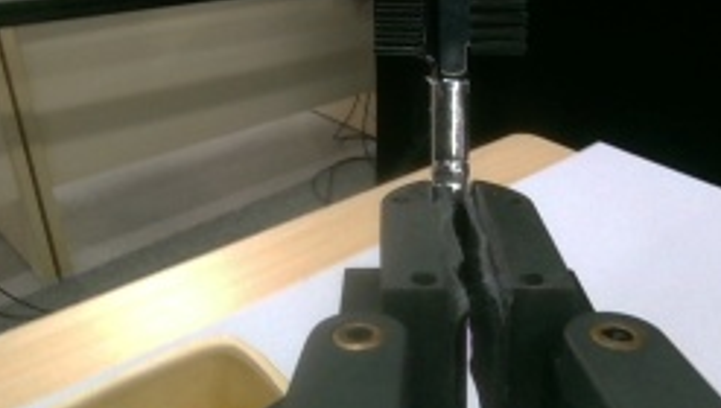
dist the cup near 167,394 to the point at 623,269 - 14 inches.
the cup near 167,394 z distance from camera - 10 inches.
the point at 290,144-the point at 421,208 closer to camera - The point at 421,208.
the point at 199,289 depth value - 19 inches.
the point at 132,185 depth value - 66 inches.
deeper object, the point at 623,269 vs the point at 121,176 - The point at 121,176.
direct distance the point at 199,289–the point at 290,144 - 62 inches.
